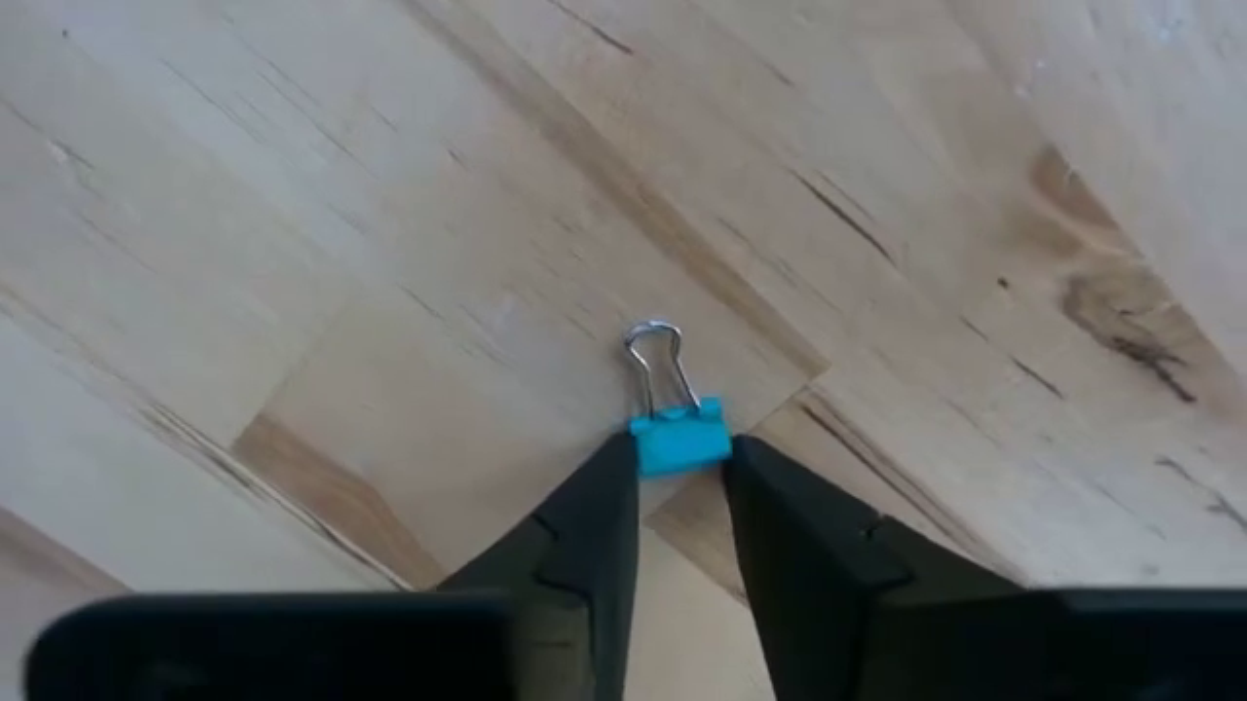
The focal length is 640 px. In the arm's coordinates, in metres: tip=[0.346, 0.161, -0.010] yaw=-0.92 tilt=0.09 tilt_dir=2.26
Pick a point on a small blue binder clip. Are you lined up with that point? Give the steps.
Small blue binder clip: pixel (680, 437)
Where the gripper would land: (698, 460)
Offset right in the image: about -0.003 m
Offset up in the image: about 0.007 m
Image right, in the arm's axes = (cos(yaw), sin(yaw)) = (cos(-0.92), sin(-0.92)) = (0.606, -0.796)
Image up, in the arm's axes = (-sin(yaw), cos(yaw)) = (0.796, 0.606)
Move = offset right * image right + offset up * image up = -0.003 * (0.606, -0.796) + 0.007 * (0.796, 0.606) = (0.004, 0.007) m
Goal = tip + move = (0.346, 0.161) + (0.004, 0.007) = (0.350, 0.168) m
Distance to move = sqrt(0.004^2 + 0.007^2) = 0.008 m
Lined up (within 0.02 m)? 0.008 < 0.02, so yes
